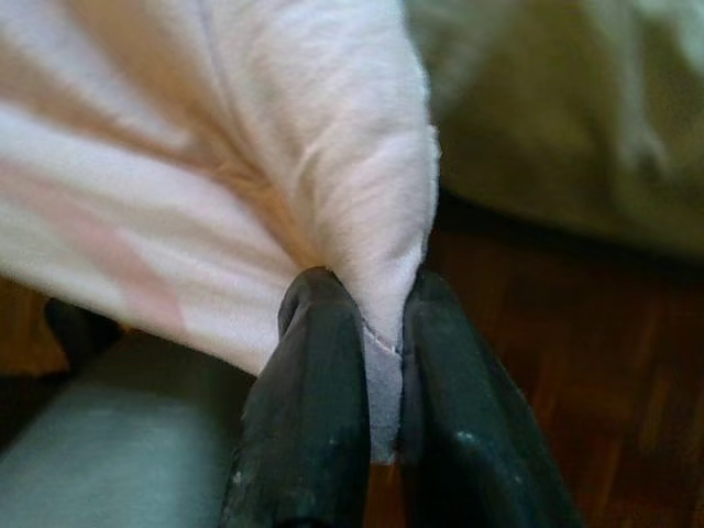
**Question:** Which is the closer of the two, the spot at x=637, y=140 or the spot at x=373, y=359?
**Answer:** the spot at x=373, y=359

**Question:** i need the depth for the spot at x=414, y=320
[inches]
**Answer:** 2.8 in

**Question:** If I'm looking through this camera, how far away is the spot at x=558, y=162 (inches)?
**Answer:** 10.2 in

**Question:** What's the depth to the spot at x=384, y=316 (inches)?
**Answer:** 3.0 in

